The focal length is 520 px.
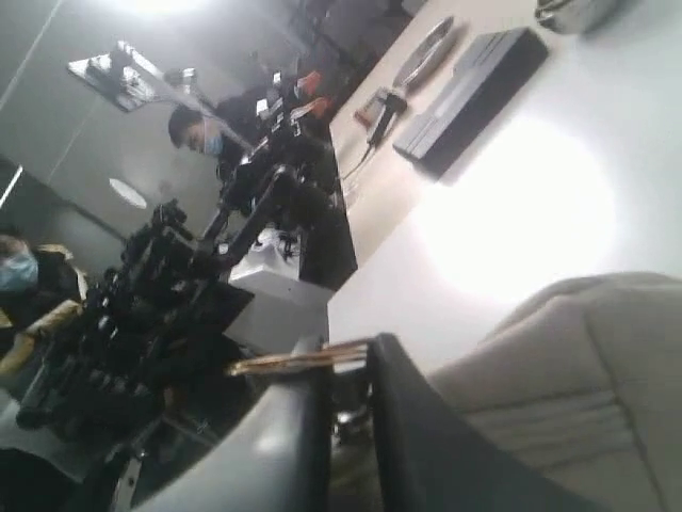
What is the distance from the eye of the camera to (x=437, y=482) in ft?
0.21

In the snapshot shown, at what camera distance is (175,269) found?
1.36 m

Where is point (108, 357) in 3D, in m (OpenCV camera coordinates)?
(-0.674, 0.357, 1.539)

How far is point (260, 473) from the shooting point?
0.220 feet

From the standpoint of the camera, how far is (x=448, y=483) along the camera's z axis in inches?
2.49

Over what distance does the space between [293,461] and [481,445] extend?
0.03 m

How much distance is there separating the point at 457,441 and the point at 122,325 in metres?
1.64

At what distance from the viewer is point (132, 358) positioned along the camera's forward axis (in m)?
1.55

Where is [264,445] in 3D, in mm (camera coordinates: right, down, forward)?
(-11, 30, 75)

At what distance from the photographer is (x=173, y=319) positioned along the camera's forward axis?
1.56 m

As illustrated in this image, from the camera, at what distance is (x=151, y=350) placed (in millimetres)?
1554

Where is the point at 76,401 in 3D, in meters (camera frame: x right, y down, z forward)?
(-0.783, 0.495, 1.575)

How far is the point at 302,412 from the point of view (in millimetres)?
84

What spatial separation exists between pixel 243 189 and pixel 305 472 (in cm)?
127.8

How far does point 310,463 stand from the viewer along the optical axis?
0.250ft

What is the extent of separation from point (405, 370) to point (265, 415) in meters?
0.03
